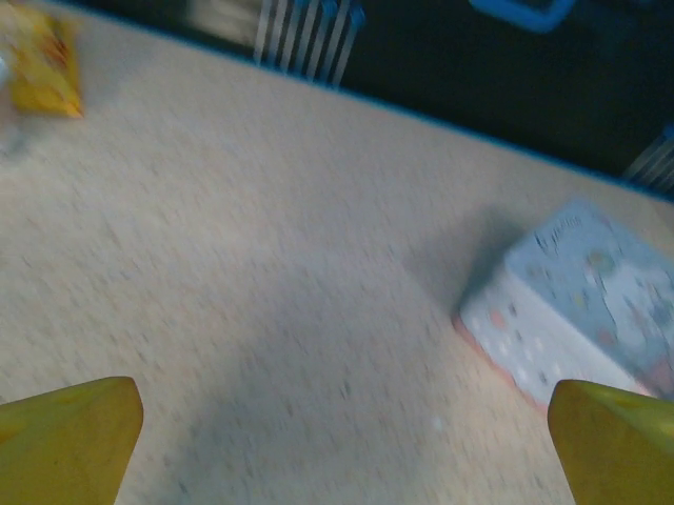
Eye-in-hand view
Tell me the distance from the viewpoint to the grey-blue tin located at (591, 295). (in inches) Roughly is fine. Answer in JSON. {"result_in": 11}
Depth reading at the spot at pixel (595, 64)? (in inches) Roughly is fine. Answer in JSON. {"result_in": 22}
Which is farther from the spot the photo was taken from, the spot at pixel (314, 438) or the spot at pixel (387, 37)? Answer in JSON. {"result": "spot at pixel (387, 37)"}
